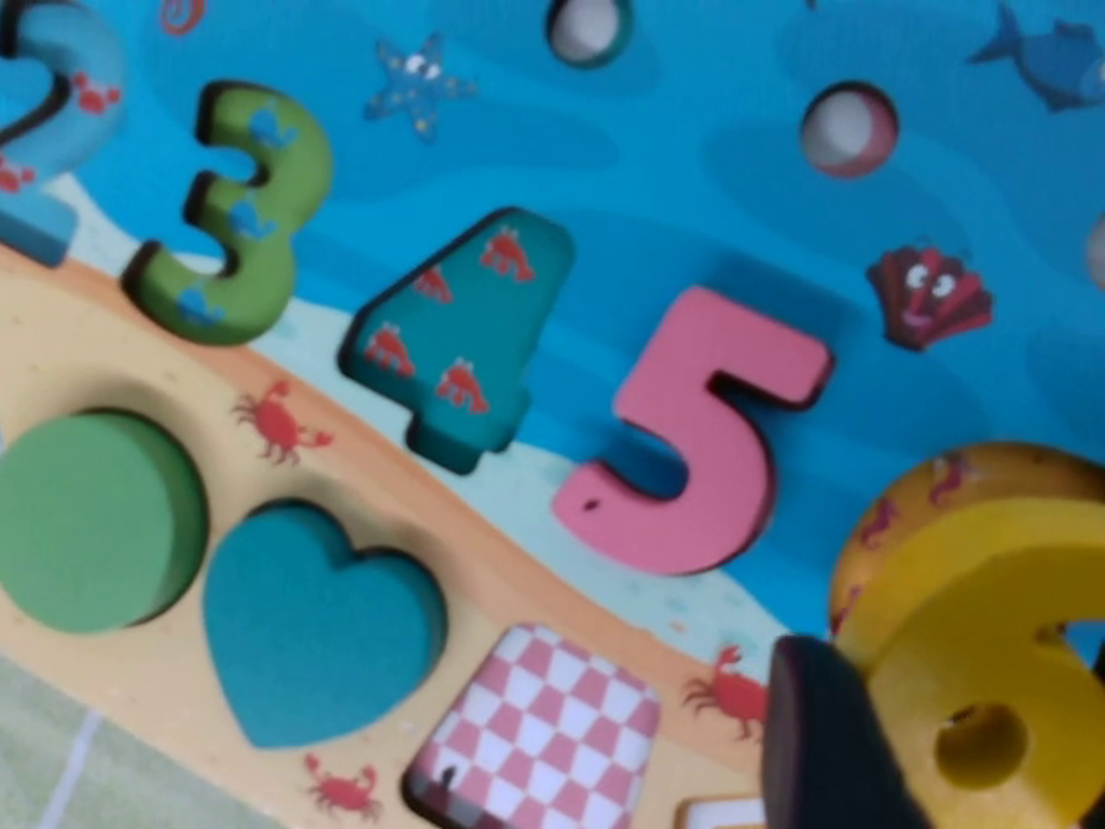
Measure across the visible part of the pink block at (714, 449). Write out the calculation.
Real span ≈ 2.6 cm
Edge pixels: (614, 399), (770, 477)
Apparent span = sqrt((770 - 614)^2 + (477 - 399)^2) = 174 px
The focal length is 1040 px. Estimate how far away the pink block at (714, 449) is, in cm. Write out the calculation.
Depth = focal length * real span / apparent span = 1040 * 2.6 / 174 = 15.5 cm
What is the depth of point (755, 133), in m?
0.160
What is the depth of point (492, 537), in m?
0.168
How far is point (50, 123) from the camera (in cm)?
18.6
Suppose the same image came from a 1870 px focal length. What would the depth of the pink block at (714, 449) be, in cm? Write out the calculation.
Depth = focal length * real span / apparent span = 1870 * 2.6 / 174 = 27.9 cm
